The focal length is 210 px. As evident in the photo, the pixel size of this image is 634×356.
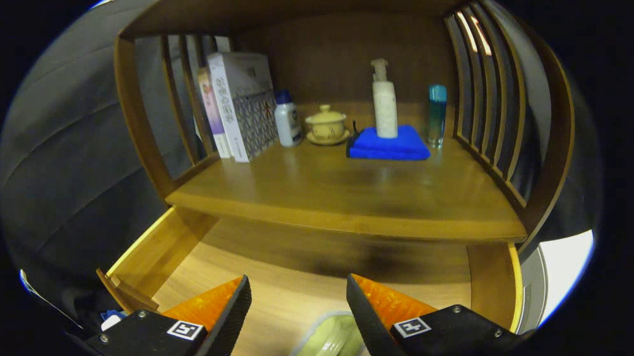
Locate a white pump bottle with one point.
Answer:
(384, 102)

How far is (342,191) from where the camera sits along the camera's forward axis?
0.264m

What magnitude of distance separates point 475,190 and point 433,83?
0.303m

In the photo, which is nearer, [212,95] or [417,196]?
[417,196]

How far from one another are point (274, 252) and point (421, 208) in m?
0.237

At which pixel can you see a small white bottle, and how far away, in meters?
(287, 119), 0.391 meters

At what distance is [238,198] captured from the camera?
0.901 ft

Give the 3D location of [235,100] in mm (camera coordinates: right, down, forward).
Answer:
(-140, -162, 328)

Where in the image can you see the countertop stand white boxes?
(240, 103)

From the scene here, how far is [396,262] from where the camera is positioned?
0.274m

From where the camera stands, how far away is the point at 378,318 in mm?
76

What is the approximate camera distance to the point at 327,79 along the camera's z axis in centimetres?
44.1

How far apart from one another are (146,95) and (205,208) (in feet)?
2.726

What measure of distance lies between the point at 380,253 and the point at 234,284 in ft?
0.795

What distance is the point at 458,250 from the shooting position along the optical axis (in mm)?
268

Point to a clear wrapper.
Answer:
[325, 349]

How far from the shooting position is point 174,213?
0.290 metres

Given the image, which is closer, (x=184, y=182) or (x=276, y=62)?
(x=184, y=182)

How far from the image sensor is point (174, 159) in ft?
2.593

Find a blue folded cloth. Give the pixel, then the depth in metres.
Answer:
(389, 143), 0.345 metres

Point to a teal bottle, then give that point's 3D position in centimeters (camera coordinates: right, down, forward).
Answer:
(437, 113), at (22.7, -14.1, 32.6)

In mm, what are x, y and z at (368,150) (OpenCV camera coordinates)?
(88, -54, 342)

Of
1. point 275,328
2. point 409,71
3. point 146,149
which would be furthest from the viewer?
point 409,71
